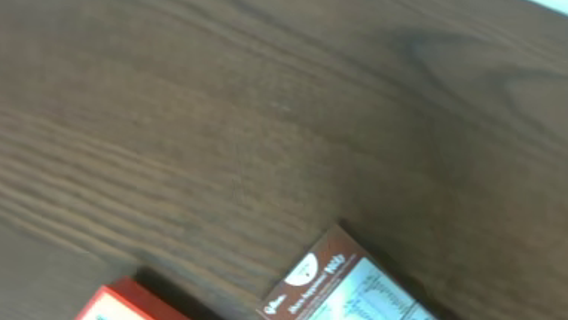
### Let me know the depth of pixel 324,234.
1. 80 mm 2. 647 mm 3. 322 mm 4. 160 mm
3. 322 mm

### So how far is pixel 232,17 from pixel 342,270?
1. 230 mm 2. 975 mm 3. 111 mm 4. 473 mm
1. 230 mm

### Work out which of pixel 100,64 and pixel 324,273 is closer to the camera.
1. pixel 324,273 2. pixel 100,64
1. pixel 324,273

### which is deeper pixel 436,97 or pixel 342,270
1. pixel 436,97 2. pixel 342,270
1. pixel 436,97

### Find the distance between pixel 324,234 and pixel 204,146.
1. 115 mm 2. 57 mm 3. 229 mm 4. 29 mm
1. 115 mm

